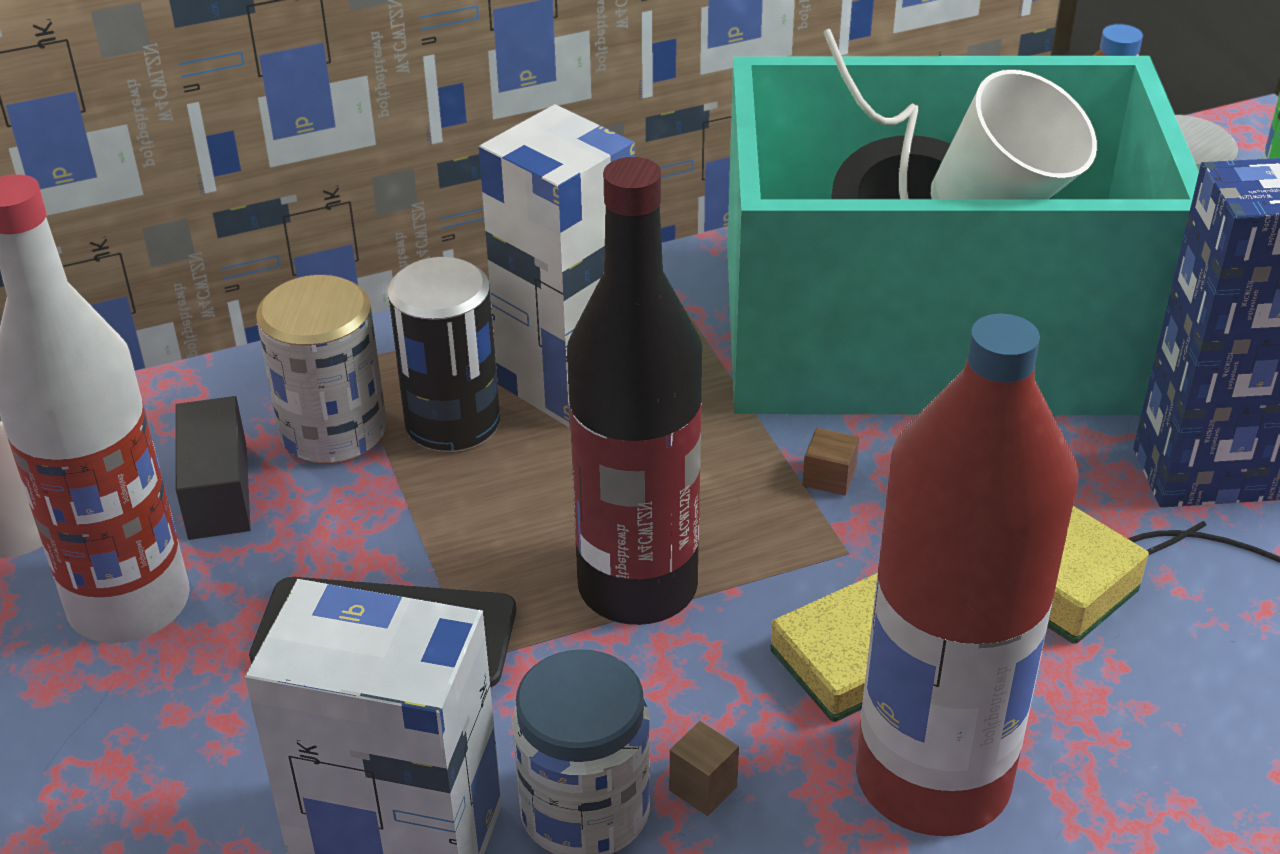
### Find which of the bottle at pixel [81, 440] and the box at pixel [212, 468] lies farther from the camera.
The box.

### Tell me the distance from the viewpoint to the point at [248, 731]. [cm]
99.8 centimeters.

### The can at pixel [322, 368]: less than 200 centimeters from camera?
Yes.

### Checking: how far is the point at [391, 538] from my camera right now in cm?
111.7 centimeters.

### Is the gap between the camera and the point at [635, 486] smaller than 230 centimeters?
Yes.

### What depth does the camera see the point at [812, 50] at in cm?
174.4 centimeters.

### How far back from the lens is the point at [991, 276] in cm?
112.8 centimeters.

